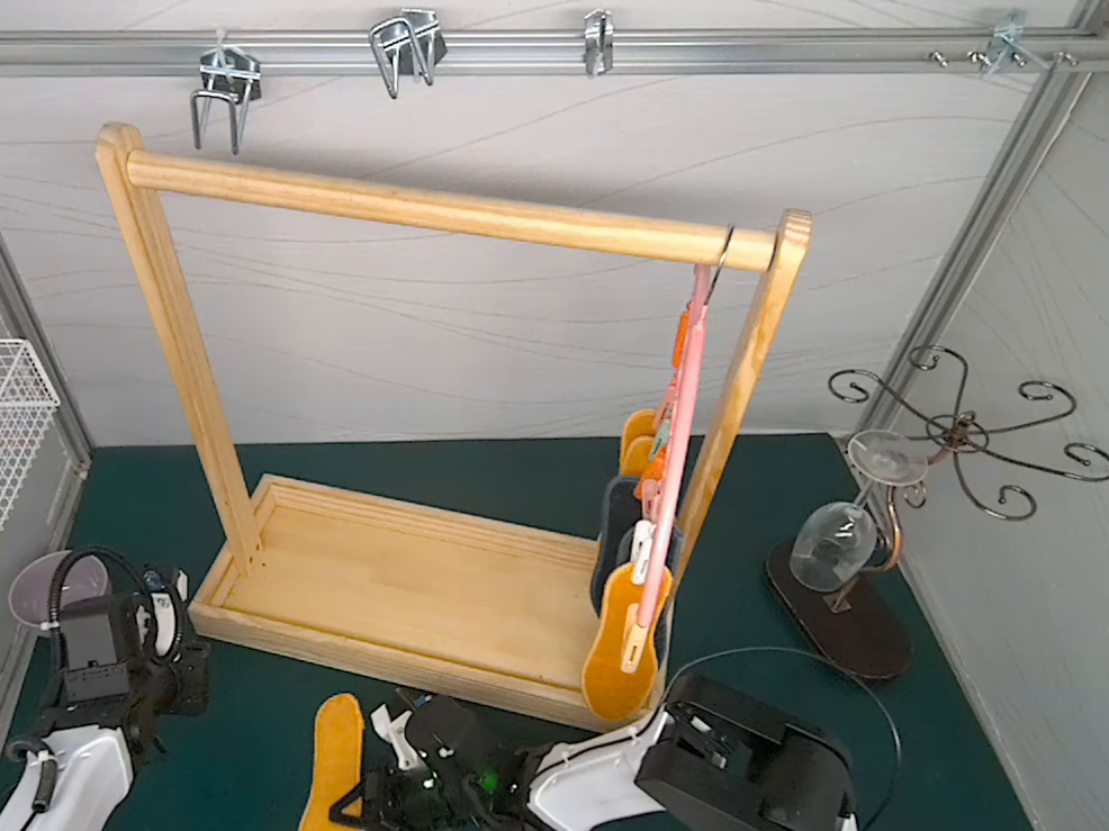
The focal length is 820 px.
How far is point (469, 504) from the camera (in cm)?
110.4
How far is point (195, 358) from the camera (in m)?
0.821
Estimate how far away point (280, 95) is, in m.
0.872
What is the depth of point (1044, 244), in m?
0.917
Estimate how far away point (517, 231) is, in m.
0.612
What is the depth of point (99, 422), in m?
1.231
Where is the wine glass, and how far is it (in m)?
(835, 547), 0.870 m
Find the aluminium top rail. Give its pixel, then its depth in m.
(964, 48), 0.813 m
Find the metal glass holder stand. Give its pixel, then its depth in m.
(867, 619), 1.036 m
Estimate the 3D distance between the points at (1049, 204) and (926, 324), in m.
0.205
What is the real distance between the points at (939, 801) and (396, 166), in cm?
93.0
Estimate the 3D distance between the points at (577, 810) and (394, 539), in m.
0.530
